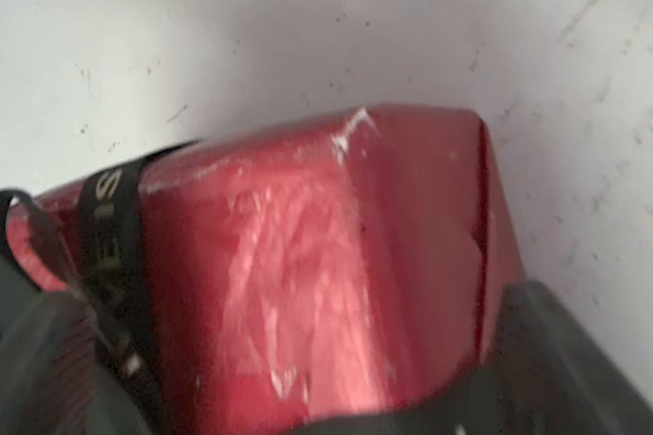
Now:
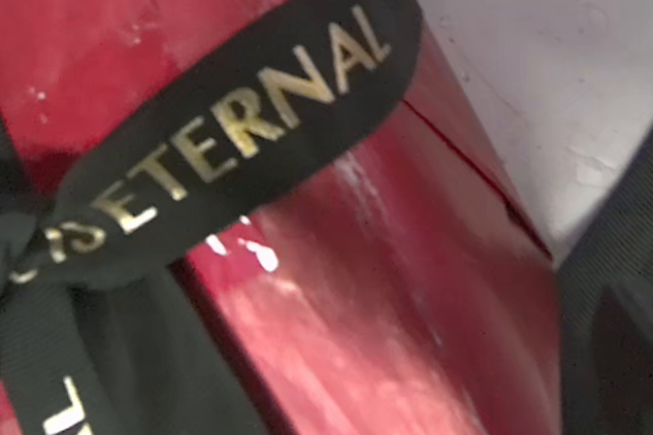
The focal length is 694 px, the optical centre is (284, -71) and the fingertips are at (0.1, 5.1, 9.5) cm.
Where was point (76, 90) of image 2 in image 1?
[225, 396]
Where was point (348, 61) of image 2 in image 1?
out of view
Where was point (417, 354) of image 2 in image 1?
out of view
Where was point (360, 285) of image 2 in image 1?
out of view
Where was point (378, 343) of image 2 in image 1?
out of view
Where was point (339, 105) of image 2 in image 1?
out of view
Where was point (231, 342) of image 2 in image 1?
out of view
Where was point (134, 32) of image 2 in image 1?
[281, 375]
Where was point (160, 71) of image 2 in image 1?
[294, 424]
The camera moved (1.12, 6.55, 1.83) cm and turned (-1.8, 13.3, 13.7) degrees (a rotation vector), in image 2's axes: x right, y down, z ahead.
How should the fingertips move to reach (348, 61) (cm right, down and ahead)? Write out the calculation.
Match in image 1: out of view, so can't triangulate
Estimated depth ≈ 11.5 cm
Right of the camera ≈ 1.1 cm
Down from the camera ≈ 2.0 cm
From the fingertips = (right, down, depth) - fingertips = (1.1, 2.0, 11.5) - (0.1, 5.1, 9.5) = (1.0, -3.1, 2.0) cm
Between the fingers? no
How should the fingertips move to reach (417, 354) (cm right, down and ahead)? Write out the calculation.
Match in image 1: out of view, so can't triangulate
Estimated depth ≈ 10.8 cm
Right of the camera ≈ 2.1 cm
Down from the camera ≈ 6.2 cm
From the fingertips = (right, down, depth) - fingertips = (2.1, 6.2, 10.8) - (0.1, 5.1, 9.5) = (2.0, 1.1, 1.3) cm
Between the fingers? maybe
